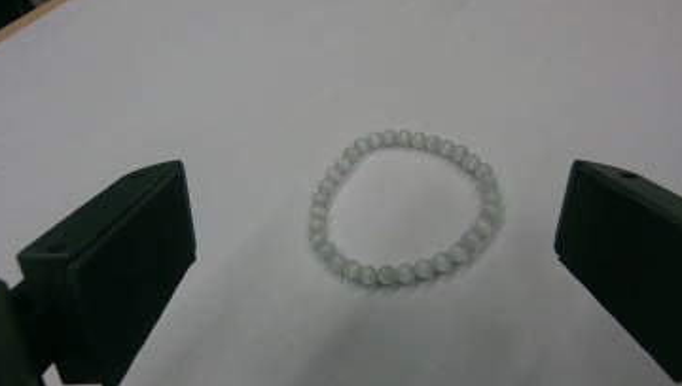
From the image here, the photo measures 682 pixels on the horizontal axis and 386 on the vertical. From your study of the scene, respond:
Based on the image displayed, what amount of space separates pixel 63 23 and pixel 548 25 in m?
0.346

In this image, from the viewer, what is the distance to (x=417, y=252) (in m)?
0.131

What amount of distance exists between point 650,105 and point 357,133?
10.6 centimetres

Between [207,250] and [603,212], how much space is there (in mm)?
127

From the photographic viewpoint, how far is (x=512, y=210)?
5.16 inches

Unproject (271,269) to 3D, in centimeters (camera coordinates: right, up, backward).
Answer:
(-2.4, -2.6, -14.2)

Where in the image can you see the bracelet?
[406,209]

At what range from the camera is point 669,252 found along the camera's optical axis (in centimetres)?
6.5

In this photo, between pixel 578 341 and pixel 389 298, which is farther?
pixel 389 298

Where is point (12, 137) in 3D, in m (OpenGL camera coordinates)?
(-0.190, 0.032, -0.239)

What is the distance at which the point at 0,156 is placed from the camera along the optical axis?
0.230 meters

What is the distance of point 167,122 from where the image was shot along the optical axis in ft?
0.684

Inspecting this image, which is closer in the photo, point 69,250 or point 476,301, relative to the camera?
point 69,250

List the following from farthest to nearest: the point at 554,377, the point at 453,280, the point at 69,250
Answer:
the point at 453,280 → the point at 554,377 → the point at 69,250

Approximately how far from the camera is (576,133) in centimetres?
14.2

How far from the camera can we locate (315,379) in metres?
0.116

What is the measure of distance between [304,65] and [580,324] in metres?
0.164

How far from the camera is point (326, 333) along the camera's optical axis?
4.84 inches
